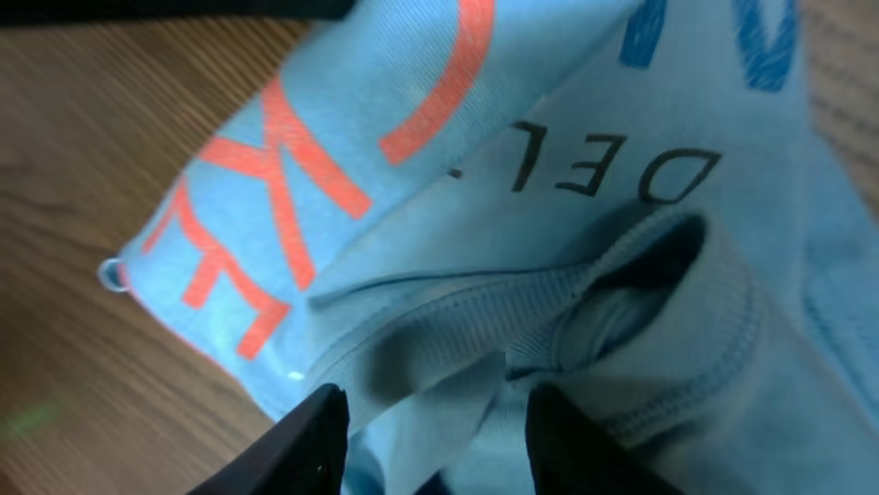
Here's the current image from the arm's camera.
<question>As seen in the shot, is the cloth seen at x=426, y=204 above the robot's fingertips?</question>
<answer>yes</answer>
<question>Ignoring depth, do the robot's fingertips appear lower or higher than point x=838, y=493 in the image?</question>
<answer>higher</answer>
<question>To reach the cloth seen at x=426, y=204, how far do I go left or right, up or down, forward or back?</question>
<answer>0.1 in to the left / 1.4 in up / 1.3 in forward</answer>
